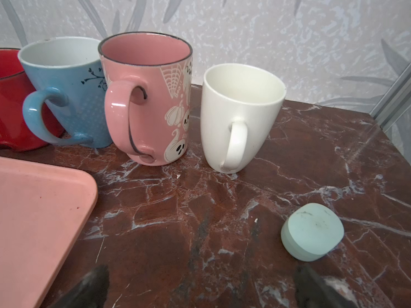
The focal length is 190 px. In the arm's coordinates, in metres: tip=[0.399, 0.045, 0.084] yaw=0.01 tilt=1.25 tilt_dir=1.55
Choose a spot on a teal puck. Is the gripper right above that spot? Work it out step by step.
Teal puck: at (312, 230)
Going straight down, the gripper lands at: (189, 306)
Offset right in the picture: about 0.111 m
Offset up in the picture: about 0.050 m
Picture right, in the arm's axes = (cos(yaw), sin(yaw)) = (cos(0.01), sin(0.01)) = (1.000, 0.010)
Picture up, in the arm's axes = (-sin(yaw), cos(yaw)) = (-0.010, 1.000)
Move = offset right * picture right + offset up * picture up = 0.111 * (1.000, 0.010) + 0.050 * (-0.010, 1.000) = (0.111, 0.051) m
Target = tip + move = (0.399, 0.045) + (0.111, 0.051) = (0.510, 0.096) m
Length of the move = sqrt(0.111^2 + 0.051^2) = 0.122 m
Lined up (within 0.02 m)? 0.122 >= 0.02, so no
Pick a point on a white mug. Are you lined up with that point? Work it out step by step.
White mug: at (239, 114)
Going straight down, the gripper lands at: (189, 306)
Offset right in the picture: about 0.036 m
Offset up in the picture: about 0.115 m
Picture right, in the arm's axes = (cos(yaw), sin(yaw)) = (cos(0.01), sin(0.01)) = (1.000, 0.010)
Picture up, in the arm's axes = (-sin(yaw), cos(yaw)) = (-0.010, 1.000)
Move = offset right * picture right + offset up * picture up = 0.036 * (1.000, 0.010) + 0.115 * (-0.010, 1.000) = (0.035, 0.115) m
Target = tip + move = (0.399, 0.045) + (0.035, 0.115) = (0.434, 0.160) m
Length of the move = sqrt(0.035^2 + 0.115^2) = 0.120 m
Lined up (within 0.02 m)? 0.120 >= 0.02, so no
